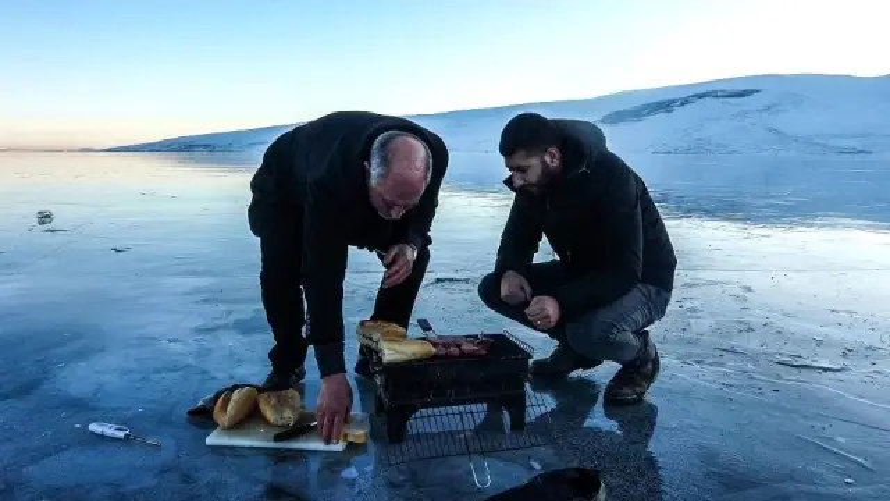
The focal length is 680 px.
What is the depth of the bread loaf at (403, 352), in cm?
292.6
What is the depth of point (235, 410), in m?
3.184
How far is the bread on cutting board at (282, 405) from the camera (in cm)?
319.1
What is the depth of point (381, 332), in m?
3.250
